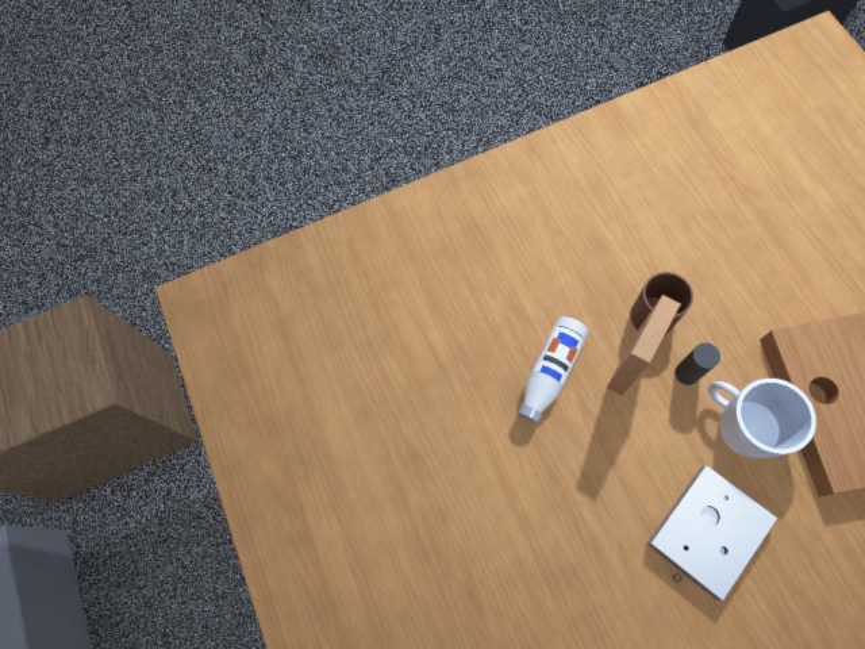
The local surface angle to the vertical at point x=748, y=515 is 90°.
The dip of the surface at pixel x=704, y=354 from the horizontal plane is 0°.
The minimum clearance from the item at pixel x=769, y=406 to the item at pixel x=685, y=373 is 0.013 metres.
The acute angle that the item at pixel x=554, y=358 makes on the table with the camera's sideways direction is 62°.
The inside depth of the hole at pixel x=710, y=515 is 0.010 metres.
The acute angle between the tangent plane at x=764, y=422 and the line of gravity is 90°.
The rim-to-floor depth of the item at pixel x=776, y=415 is 0.076 metres.
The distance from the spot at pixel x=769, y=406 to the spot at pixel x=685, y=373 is 0.119 metres.
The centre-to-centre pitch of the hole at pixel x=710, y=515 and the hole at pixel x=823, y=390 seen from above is 0.223 metres.
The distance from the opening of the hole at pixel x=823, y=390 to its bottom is 0.033 metres.
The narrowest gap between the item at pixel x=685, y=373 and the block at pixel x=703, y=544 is 0.112 metres.
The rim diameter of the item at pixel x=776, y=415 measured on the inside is 0.083 metres.
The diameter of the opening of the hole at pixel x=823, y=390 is 0.037 metres.
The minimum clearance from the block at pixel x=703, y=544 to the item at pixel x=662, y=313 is 0.135 metres.
